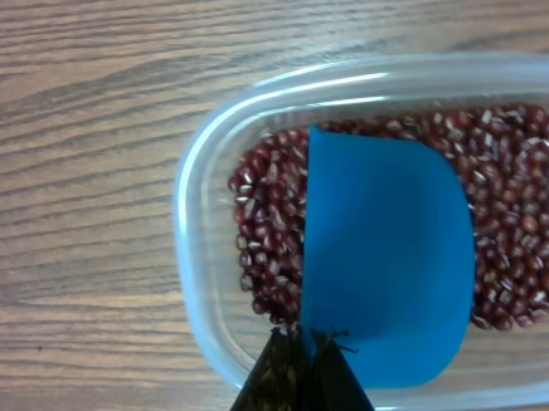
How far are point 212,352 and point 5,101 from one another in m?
0.173

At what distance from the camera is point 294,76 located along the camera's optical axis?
19.7 cm

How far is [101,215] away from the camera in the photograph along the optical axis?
224 millimetres

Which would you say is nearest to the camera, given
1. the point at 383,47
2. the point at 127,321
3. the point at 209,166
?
the point at 209,166

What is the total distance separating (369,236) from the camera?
0.109 m

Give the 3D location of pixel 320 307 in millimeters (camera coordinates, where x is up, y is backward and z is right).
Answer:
(-25, -100, 12)

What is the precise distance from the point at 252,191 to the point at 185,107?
71mm

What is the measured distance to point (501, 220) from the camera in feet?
0.521

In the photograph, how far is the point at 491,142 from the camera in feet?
0.496

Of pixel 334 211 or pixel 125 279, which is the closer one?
pixel 334 211

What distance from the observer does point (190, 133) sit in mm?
209

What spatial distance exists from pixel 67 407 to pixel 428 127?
0.251m

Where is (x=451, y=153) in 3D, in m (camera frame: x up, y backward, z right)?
(0.020, -0.155, 0.070)

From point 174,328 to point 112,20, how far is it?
16.1 centimetres

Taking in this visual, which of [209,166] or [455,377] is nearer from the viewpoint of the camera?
[209,166]

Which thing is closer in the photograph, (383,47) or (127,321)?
(383,47)

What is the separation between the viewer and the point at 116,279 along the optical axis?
22.9cm

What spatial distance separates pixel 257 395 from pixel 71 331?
209 mm

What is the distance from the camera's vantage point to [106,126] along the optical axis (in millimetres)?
215

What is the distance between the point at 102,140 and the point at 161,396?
0.145 metres

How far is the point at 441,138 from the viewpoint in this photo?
0.507 ft

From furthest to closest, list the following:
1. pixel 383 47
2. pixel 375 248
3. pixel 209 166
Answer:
pixel 383 47
pixel 209 166
pixel 375 248

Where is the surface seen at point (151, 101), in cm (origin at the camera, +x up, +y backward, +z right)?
(5.2, -21.0, -6.0)
